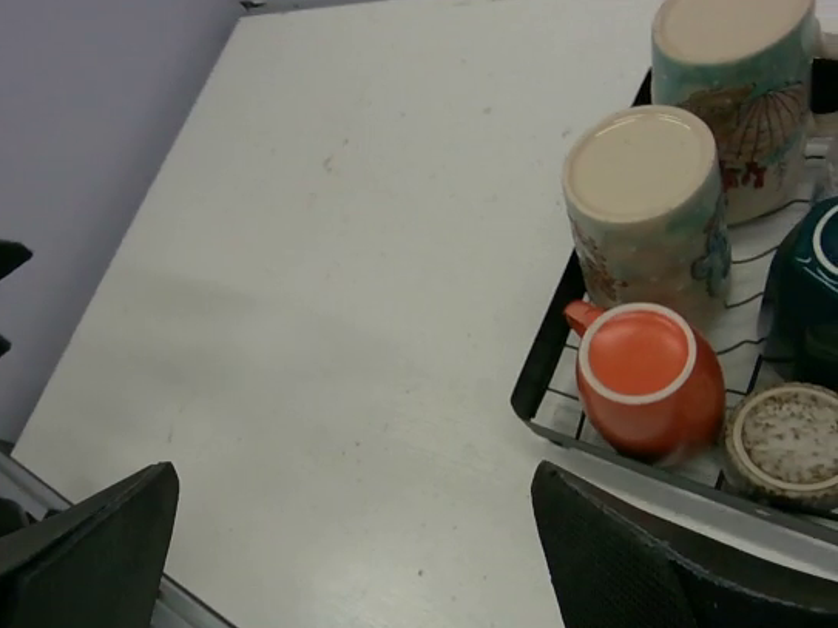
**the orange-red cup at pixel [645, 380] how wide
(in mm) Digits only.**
74

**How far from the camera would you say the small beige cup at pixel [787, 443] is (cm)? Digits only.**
32.1

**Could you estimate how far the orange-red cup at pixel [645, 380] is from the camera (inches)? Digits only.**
12.1

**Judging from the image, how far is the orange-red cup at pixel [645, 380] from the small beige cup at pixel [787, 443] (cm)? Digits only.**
9.1

